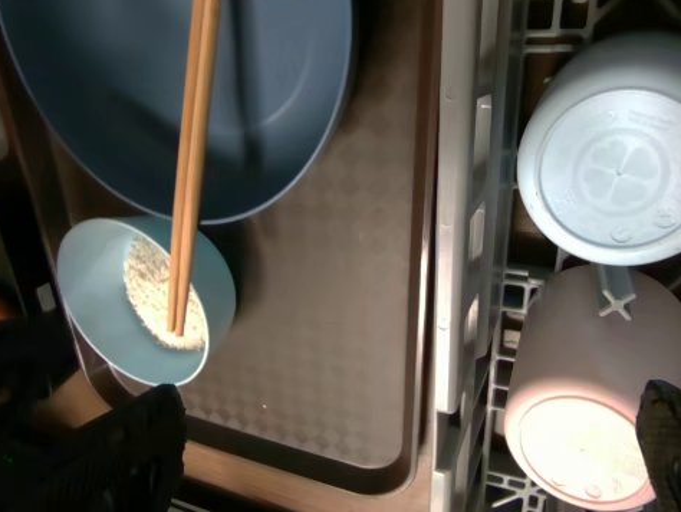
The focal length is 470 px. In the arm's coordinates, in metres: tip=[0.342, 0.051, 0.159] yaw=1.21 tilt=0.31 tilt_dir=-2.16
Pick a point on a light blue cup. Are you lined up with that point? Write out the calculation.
Light blue cup: at (99, 238)
Where the gripper would land: (463, 284)
Offset right in the image: about -0.247 m
Offset up in the image: about -0.032 m (measured in the arm's xy plane; from this camera angle, the point appears above the landing spot)
Image right, in the arm's axes = (cos(yaw), sin(yaw)) = (cos(1.21), sin(1.21)) = (0.353, 0.936)
Image up, in the arm's axes = (-sin(yaw), cos(yaw)) = (-0.936, 0.353)
Move = offset right * image right + offset up * image up = -0.247 * (0.353, 0.936) + (-0.032) * (-0.936, 0.353) = (-0.057, -0.242) m
New position = tip + move = (0.342, 0.051) + (-0.057, -0.242) = (0.285, -0.191) m
Length of the move = sqrt((-0.057)^2 + (-0.242)^2) = 0.249 m
Lined up (within 0.02 m)? 0.249 >= 0.02, so no
